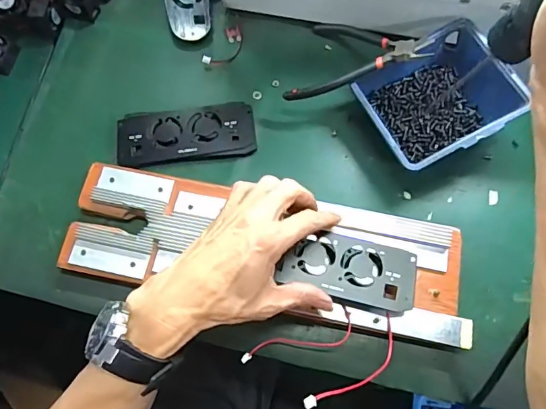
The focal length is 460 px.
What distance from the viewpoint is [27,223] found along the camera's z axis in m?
0.471

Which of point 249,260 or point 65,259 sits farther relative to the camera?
point 65,259

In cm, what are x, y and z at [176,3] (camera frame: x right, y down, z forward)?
(-11.3, -23.5, 53.8)

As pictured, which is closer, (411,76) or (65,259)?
(65,259)

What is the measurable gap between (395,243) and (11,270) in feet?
1.236

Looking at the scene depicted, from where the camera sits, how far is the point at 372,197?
0.488 meters

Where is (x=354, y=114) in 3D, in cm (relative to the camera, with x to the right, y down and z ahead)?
(8.9, -9.9, 51.1)

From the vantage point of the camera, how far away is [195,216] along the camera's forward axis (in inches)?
17.69

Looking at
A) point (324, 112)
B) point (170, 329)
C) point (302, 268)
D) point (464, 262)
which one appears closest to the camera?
point (170, 329)

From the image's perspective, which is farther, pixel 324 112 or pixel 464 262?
pixel 324 112

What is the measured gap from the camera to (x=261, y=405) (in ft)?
1.802

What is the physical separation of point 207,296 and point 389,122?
0.280m

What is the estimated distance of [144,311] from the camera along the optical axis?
33.9 centimetres

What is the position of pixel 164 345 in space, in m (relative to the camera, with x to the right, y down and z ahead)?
(-0.080, 0.103, 0.332)

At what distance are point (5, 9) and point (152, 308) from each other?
1.344 ft

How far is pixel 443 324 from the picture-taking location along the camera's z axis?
41.7 centimetres

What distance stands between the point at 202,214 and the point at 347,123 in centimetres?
18.9

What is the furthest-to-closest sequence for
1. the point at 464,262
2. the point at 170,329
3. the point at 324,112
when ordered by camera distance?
the point at 324,112
the point at 464,262
the point at 170,329

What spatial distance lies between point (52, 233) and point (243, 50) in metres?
0.295

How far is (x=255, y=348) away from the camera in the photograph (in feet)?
1.397

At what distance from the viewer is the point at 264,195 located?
1.254 feet

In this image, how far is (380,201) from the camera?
1.593ft

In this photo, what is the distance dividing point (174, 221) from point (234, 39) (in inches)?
9.47
